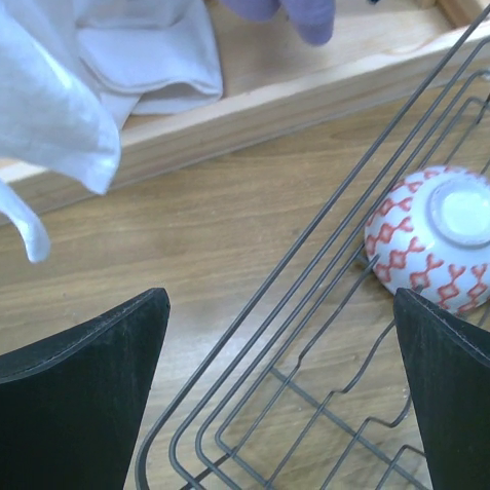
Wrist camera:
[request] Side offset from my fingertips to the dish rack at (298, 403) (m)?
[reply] Right by 0.007 meters.
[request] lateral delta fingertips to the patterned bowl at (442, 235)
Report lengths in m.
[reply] Right by 0.101 meters.
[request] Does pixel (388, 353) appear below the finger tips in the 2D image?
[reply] Yes.
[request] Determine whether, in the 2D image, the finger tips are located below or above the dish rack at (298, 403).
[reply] Above.
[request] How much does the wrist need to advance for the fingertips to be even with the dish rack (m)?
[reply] 0.023 meters.
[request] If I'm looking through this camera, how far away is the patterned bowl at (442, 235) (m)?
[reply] 0.264 meters.
